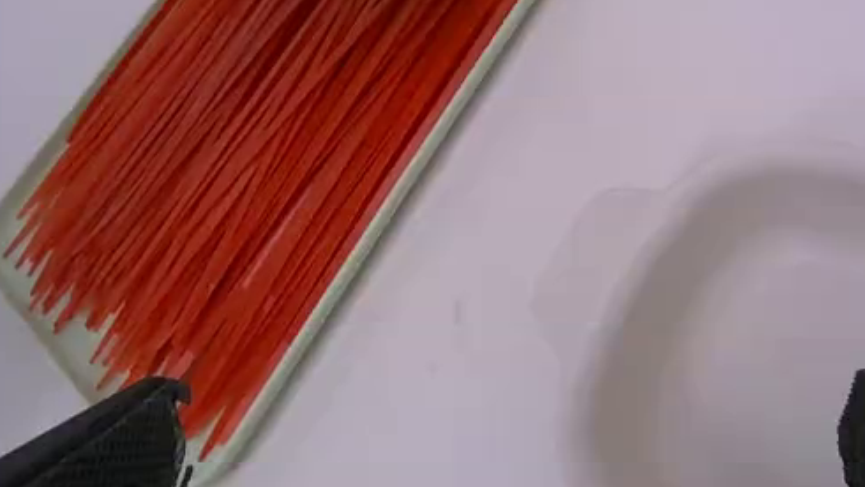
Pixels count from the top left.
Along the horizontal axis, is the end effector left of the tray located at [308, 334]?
No
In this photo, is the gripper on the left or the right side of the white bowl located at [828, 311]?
Left
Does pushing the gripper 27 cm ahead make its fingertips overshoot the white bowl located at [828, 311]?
Yes
